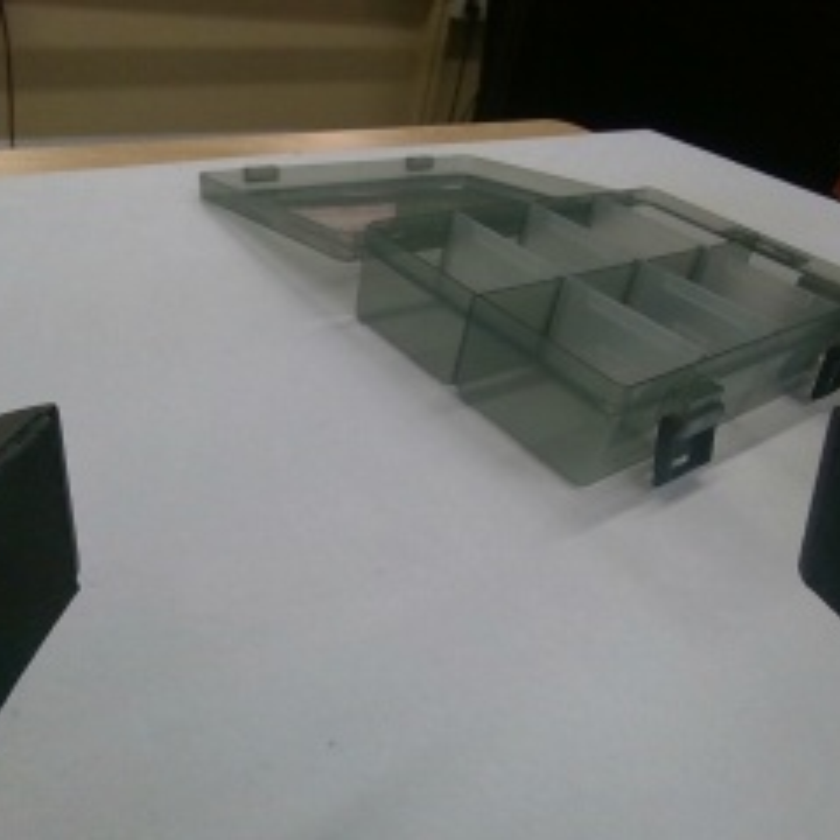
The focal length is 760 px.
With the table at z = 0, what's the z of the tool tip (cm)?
8.6 centimetres

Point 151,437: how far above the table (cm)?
0.0 centimetres

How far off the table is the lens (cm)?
15.0 centimetres

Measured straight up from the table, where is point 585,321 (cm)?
3.1 centimetres

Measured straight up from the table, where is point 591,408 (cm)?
3.0 centimetres

